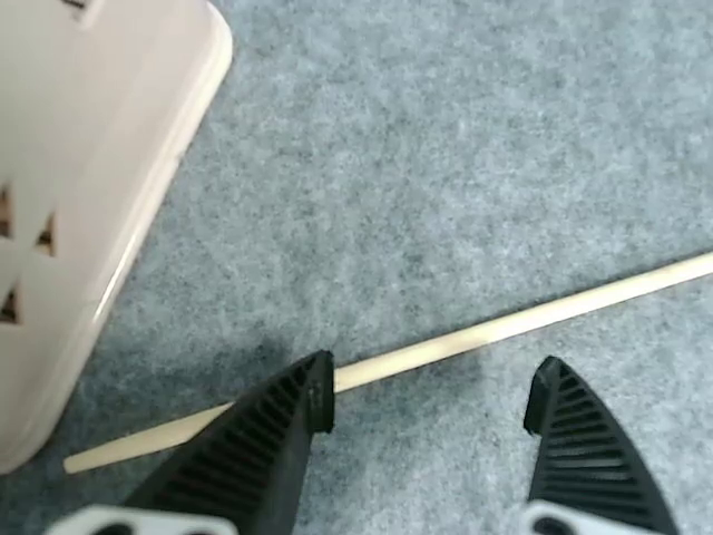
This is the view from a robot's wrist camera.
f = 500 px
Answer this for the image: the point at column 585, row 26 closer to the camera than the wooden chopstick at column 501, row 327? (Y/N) N
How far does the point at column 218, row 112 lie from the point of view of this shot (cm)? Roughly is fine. Roughly 14 centimetres
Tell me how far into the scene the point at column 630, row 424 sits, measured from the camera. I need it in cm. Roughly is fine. Roughly 14 centimetres
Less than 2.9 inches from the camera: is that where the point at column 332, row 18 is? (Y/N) N
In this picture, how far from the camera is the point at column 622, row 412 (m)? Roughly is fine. Roughly 0.14 metres
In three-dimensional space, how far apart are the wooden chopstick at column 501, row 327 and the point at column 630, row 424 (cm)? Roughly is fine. Roughly 4 centimetres
